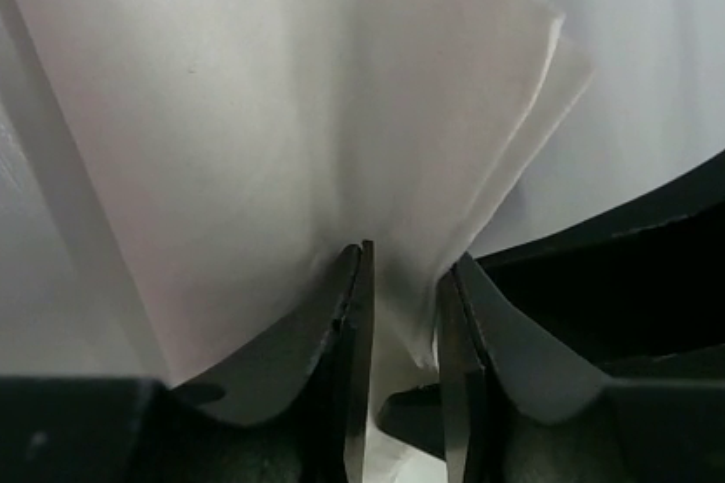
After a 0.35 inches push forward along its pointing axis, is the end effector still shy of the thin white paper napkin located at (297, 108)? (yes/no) Yes.
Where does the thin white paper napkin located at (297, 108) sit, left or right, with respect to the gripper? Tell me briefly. Left for the thin white paper napkin located at (297, 108).
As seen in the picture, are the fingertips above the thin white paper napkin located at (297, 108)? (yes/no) No.
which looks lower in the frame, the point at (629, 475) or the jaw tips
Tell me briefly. The point at (629, 475) is lower in the frame.
